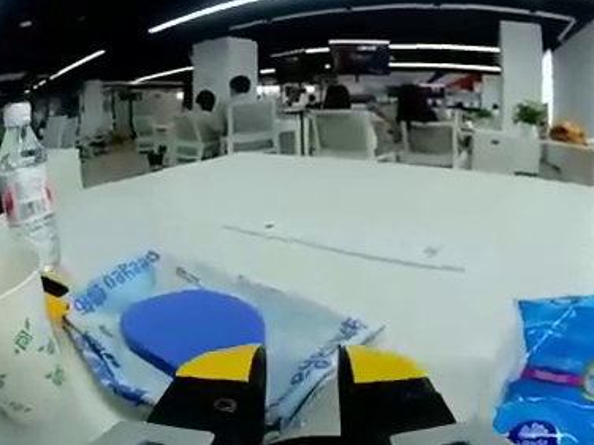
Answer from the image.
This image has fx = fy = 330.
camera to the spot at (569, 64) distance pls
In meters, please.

3.605

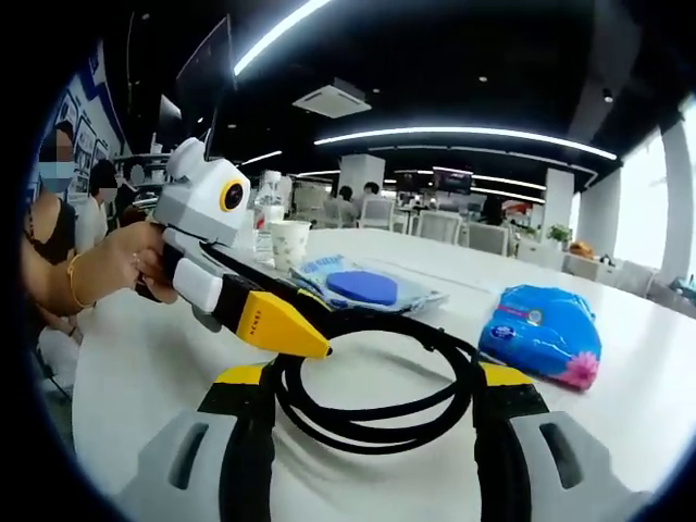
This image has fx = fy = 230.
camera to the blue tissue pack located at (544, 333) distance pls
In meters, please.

0.166

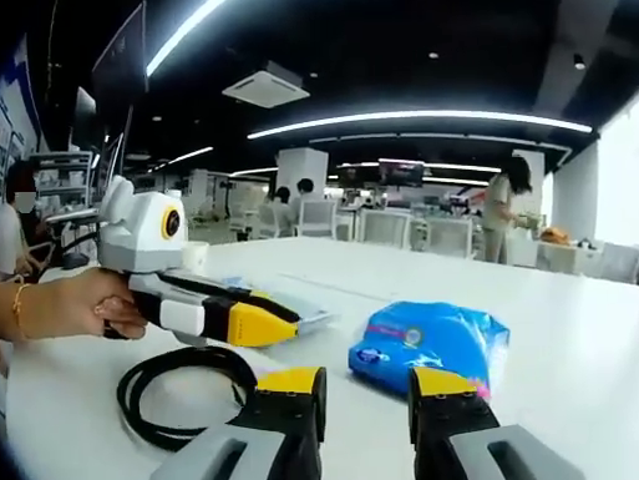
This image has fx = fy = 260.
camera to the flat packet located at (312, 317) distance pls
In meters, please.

0.314

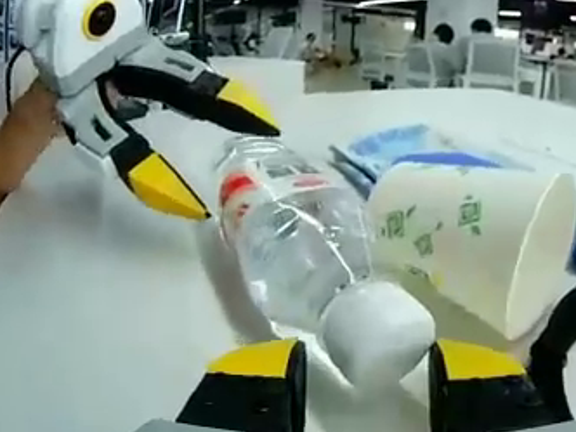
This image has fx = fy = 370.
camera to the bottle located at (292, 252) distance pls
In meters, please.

0.138

